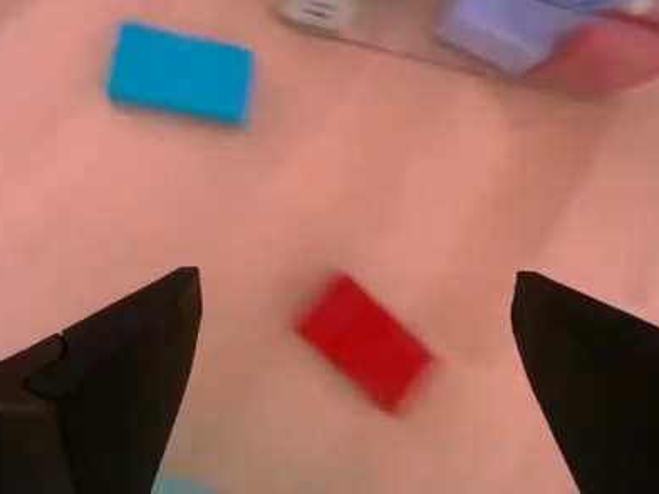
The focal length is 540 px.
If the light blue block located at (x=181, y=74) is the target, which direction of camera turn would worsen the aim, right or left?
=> Right.
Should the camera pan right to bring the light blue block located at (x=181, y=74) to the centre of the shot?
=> No.
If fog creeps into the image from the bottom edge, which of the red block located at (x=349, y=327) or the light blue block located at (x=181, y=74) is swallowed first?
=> The red block.
